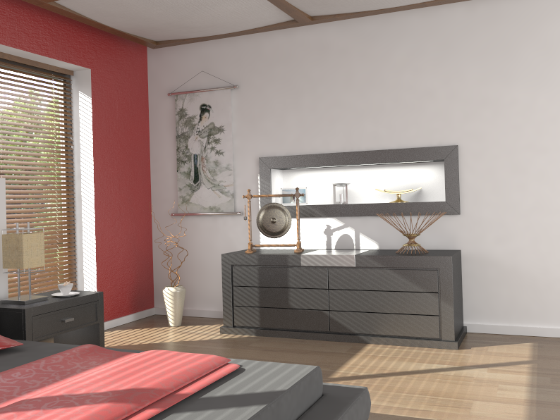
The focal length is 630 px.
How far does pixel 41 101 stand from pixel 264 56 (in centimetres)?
183

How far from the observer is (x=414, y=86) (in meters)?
4.75

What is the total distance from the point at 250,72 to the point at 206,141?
701 mm

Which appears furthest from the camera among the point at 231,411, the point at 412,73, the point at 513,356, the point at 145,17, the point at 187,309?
the point at 187,309

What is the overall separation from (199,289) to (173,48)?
7.09 ft

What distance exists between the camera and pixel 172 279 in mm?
5613

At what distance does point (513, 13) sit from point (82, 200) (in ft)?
11.6

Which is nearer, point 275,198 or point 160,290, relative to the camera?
point 275,198

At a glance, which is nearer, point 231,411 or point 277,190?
point 231,411

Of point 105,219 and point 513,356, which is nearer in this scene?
point 513,356

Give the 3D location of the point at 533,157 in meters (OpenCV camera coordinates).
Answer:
(1.78, -0.37, 4.45)

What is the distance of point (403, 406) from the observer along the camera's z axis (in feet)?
9.92

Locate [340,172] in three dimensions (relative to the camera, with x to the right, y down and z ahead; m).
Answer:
(0.50, -0.32, 5.25)

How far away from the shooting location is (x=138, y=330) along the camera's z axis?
4956 millimetres

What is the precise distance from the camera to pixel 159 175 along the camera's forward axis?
5640mm

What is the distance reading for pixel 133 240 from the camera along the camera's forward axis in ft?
17.8

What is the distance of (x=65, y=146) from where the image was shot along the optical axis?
491 centimetres

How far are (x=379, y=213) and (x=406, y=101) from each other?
883mm

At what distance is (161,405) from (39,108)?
10.7 feet

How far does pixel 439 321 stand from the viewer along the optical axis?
164 inches

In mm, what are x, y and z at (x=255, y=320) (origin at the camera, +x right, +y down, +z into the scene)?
(-183, 829, 4686)

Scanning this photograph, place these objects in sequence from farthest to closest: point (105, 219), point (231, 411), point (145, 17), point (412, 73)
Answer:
point (105, 219) → point (412, 73) → point (145, 17) → point (231, 411)

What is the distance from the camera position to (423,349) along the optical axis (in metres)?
4.16
